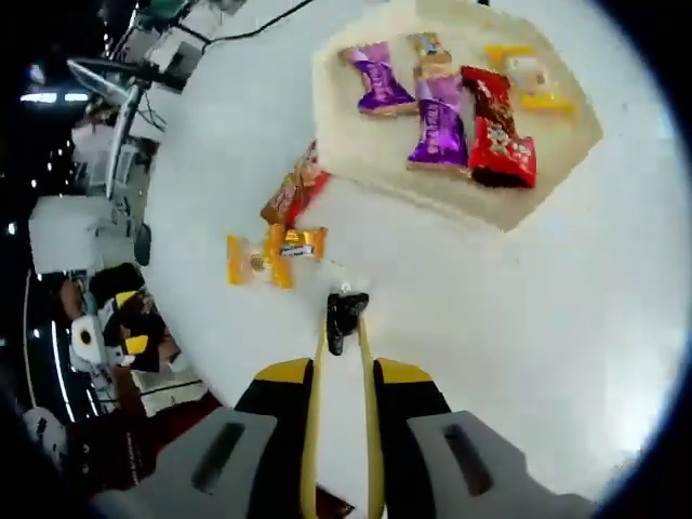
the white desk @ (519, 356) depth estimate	11.2 cm.
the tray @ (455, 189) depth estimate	11.9 cm.
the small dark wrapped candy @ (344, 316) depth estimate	15.6 cm.
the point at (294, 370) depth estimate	9.3 cm.
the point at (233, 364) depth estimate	23.9 cm.
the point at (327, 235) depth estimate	16.9 cm.
